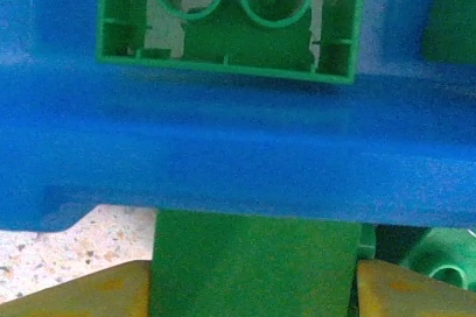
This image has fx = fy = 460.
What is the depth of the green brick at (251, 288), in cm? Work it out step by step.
Actual size ≈ 3.7 cm
Edge pixels: (151, 281), (348, 295)
Apparent size = √((348 - 151)² + (295 - 281)²) = 197 px
Depth = focal length · actual size / apparent size = 460 · 3.7 / 197 = 8.6 cm
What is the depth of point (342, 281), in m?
0.085
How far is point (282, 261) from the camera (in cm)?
8.4
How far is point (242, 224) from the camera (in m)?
0.083
